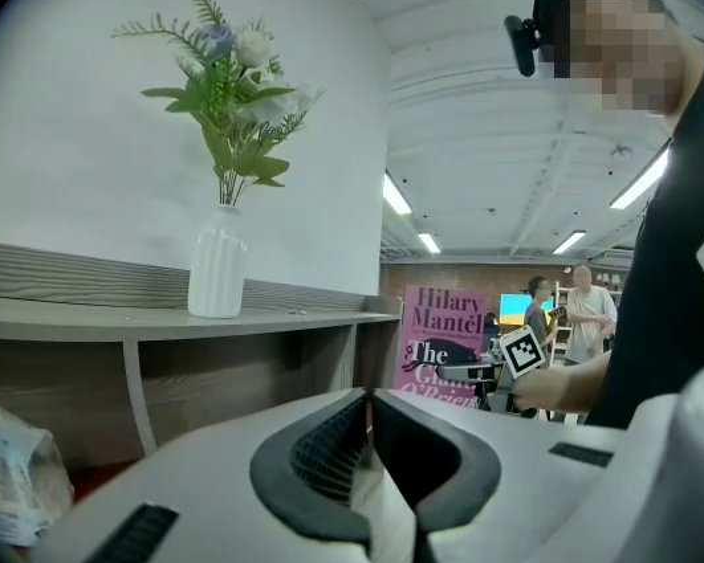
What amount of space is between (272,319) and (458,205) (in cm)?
322.2

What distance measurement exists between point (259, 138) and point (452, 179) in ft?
8.543

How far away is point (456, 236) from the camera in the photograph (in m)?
3.666

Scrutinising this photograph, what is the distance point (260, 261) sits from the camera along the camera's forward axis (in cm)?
33.7

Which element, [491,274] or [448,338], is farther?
[491,274]

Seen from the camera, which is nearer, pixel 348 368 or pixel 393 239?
pixel 348 368

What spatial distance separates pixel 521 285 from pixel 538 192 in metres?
2.291

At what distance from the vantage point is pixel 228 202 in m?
0.205

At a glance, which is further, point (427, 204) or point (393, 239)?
point (393, 239)

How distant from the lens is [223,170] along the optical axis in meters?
0.173

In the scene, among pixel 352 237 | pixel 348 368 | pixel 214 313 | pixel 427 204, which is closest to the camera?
pixel 214 313

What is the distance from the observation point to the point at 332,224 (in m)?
0.500

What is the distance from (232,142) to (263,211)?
6.94 inches

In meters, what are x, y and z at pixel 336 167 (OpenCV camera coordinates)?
(-0.046, -0.307, 0.505)

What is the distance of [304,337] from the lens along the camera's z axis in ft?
1.331

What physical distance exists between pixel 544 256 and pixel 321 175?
16.267 ft

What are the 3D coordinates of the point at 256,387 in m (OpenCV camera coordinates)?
(-0.177, 0.190, 0.322)

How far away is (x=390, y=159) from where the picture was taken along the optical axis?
6.619ft

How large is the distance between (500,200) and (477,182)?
1.923 ft

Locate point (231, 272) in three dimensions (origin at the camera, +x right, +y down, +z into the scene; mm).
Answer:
(-130, -11, 201)

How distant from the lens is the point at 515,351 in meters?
0.263

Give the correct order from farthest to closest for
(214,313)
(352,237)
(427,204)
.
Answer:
(427,204), (352,237), (214,313)

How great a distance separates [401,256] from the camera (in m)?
4.362
